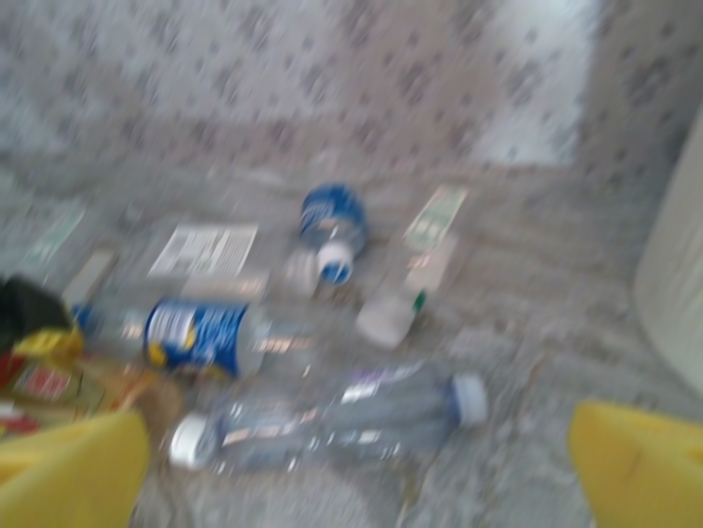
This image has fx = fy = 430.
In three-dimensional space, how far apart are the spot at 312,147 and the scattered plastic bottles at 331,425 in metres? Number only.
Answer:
0.37
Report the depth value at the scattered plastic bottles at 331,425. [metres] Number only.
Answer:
0.31
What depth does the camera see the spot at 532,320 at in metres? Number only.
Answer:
0.36
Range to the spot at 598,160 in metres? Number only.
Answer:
0.49
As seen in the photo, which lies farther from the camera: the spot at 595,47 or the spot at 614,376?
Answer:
spot at 595,47
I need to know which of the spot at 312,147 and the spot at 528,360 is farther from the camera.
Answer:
spot at 312,147
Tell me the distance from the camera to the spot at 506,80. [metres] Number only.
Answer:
0.45
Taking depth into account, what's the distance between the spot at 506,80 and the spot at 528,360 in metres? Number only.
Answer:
0.29
